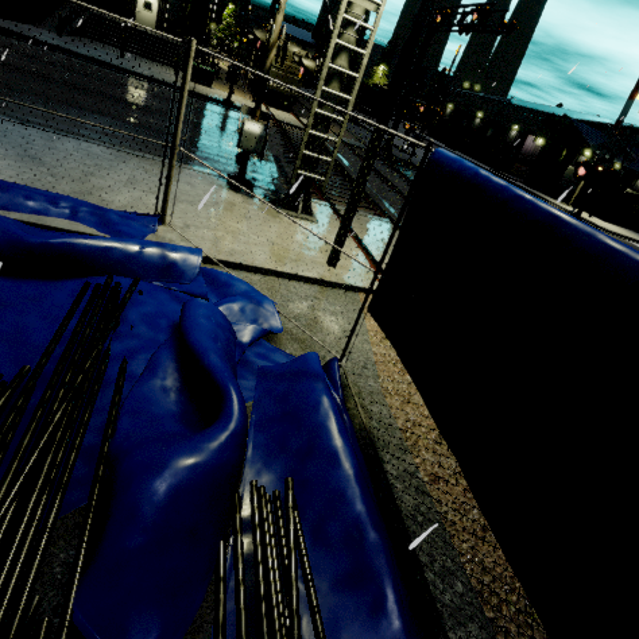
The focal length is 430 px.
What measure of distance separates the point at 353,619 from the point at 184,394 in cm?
259

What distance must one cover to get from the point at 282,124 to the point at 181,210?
753 inches

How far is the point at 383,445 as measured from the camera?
5.12 m

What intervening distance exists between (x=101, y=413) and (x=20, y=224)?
10.9 ft

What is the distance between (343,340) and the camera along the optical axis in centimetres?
682

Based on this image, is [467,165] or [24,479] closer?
[24,479]

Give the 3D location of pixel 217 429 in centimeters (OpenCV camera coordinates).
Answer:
(-85, 93, 384)

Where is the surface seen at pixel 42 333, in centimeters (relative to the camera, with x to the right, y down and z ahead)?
(-297, 14, 491)

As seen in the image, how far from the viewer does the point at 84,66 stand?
20876 millimetres

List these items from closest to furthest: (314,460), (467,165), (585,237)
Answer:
(585,237)
(467,165)
(314,460)

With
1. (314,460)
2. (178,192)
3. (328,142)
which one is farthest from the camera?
(328,142)

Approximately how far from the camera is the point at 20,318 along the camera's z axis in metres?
5.03

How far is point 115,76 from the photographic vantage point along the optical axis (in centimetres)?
2145

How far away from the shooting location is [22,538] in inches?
122

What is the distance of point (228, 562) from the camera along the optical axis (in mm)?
3503

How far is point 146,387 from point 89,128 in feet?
36.7

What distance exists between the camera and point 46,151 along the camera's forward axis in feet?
30.4

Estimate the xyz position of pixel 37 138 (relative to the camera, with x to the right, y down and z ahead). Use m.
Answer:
(-6.17, -4.01, 9.77)

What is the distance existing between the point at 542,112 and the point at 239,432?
184 ft

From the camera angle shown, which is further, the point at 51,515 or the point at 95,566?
the point at 51,515

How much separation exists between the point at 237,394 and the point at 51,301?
2855 millimetres

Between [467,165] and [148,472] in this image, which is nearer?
[148,472]

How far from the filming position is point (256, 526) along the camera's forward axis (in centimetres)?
355
